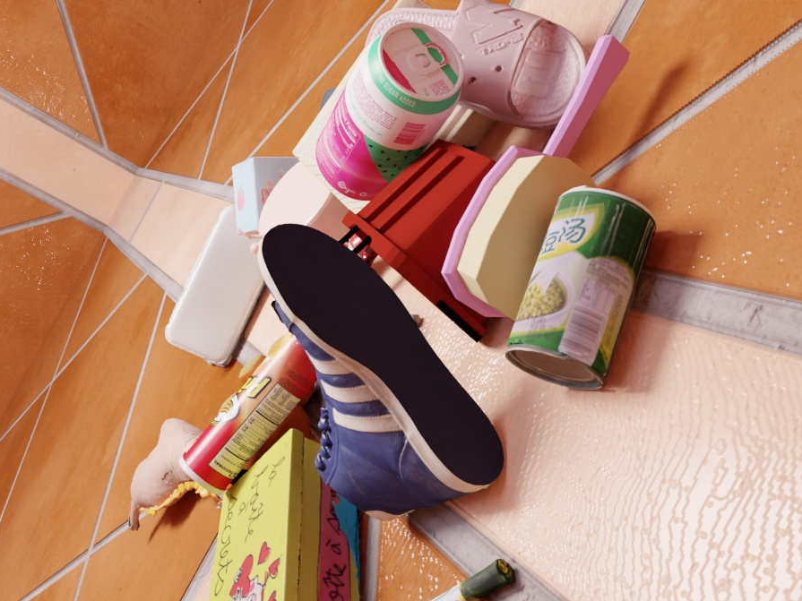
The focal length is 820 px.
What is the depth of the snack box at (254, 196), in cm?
107.0
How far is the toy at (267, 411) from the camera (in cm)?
83.5
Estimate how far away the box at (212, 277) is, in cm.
113.4
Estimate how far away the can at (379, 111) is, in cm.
72.3
